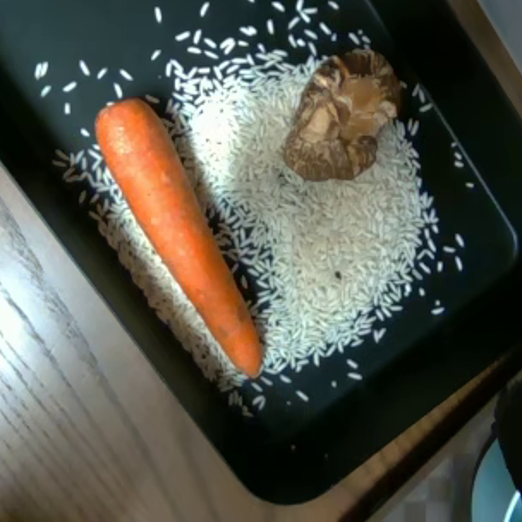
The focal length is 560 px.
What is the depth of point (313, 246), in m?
0.265
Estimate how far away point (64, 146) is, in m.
0.251
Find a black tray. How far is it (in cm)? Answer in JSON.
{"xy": [6, 6], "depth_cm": 24.5}
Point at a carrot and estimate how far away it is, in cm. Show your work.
Position in the image: (136, 143)
Edge pixels: (115, 105), (250, 374)
Size in the image = √((250 − 115)² + (374 − 105)²) = 301 px
Actual size ≈ 13.2 cm
Depth = focal length × actual size ÷ size in the image = 560 × 13.2 ÷ 301 = 24.6 cm
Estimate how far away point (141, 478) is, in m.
0.267
